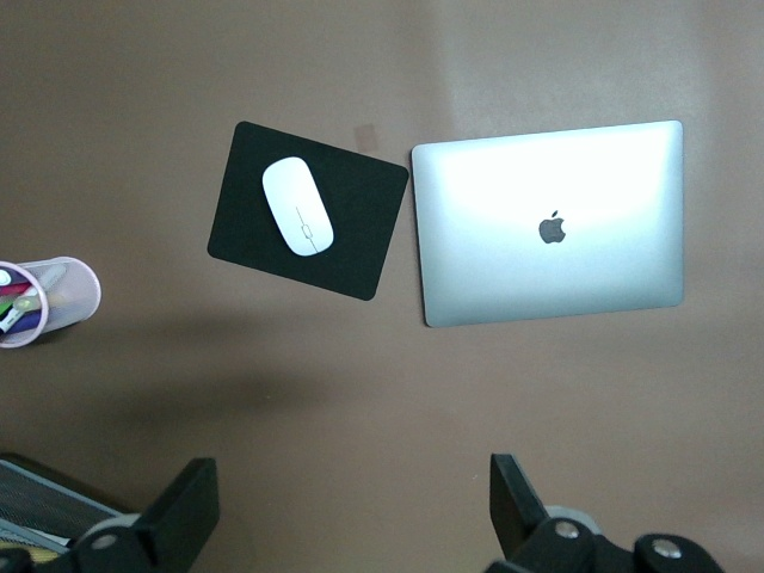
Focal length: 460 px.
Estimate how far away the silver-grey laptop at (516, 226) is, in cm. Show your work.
True size ≈ 30.1 cm
Opposite edges: (419, 235), (682, 212)
Size in pixels = √((682 − 419)² + (235 − 212)²) = 264 px
Distance from the camera = focal length × true size / size in pixels = 460 × 30.1 / 264 = 52.4 cm
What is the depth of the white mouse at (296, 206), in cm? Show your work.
True size ≈ 11.0 cm
Opposite edges: (279, 161), (315, 253)
Size in pixels = √((315 − 279)² + (253 − 161)²) = 99 px
Distance from the camera = focal length × true size / size in pixels = 460 × 11.0 / 99 = 51.1 cm
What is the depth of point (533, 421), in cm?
57.1
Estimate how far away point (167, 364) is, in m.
0.572
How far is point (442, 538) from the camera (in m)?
0.598
